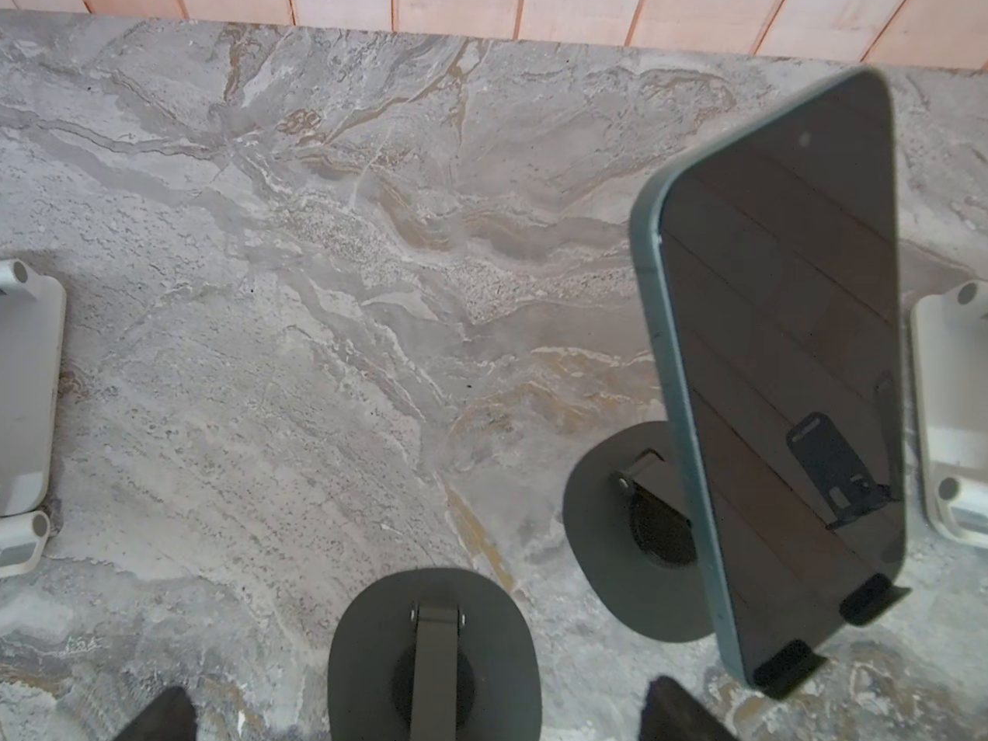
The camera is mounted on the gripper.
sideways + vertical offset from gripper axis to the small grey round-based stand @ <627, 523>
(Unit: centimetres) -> Go 9.2 centimeters right and 5.1 centimeters down.
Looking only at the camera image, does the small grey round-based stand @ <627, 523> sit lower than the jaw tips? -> No.
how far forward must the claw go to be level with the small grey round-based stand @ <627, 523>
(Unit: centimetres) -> I'd say 11.7 centimeters.
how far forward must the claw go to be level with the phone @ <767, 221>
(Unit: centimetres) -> I'd say 5.7 centimeters.
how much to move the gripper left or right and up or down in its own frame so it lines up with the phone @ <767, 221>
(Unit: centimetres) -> The gripper should go 7.8 centimeters right and 7.2 centimeters up.
